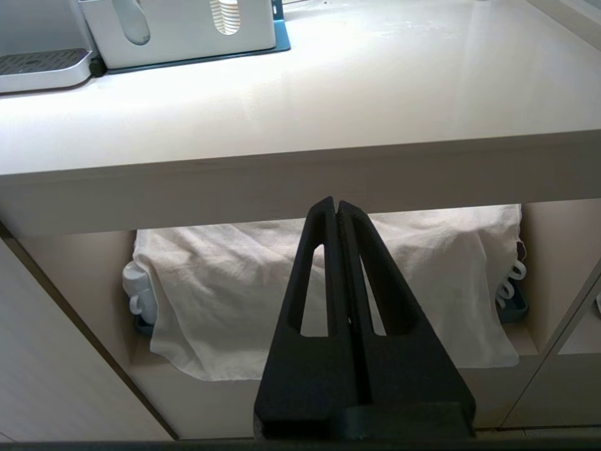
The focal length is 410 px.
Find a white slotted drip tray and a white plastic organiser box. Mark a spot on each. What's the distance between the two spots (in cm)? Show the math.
White slotted drip tray: at (25, 69), depth ≈ 62.9 cm
White plastic organiser box: at (182, 28), depth ≈ 62.4 cm
Gap in the image plane ≈ 25.2 cm
Depth gap = 62.9 - 62.4 = 0.5 cm
Distance = √(gap in the image plane² + depth gap²) = √(25.2² + 0.5²) = 25.2 cm
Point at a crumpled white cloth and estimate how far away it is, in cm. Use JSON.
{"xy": [226, 275], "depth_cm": 78.2}
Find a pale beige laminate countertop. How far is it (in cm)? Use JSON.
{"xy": [338, 94], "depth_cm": 52.9}
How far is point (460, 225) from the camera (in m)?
0.72
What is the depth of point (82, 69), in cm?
63.0
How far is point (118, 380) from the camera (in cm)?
80.5
